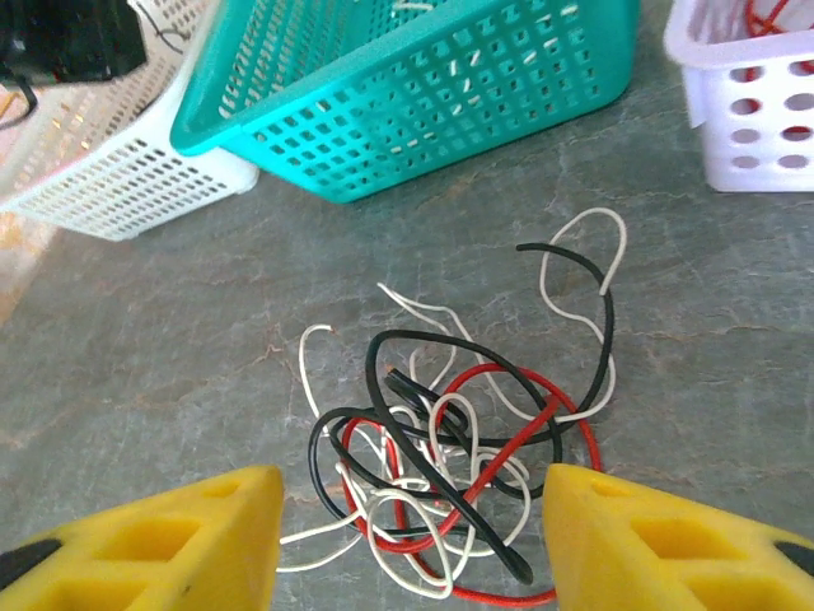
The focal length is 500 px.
**Question:** When adding a border on one side to centre the white basket near column 117, row 181, which side gets the border, left or right?
**Answer:** Left.

**Question:** If you stood in front of the camera looking at it, would the white basket near column 117, row 181 be on your right?
**Answer:** Yes.

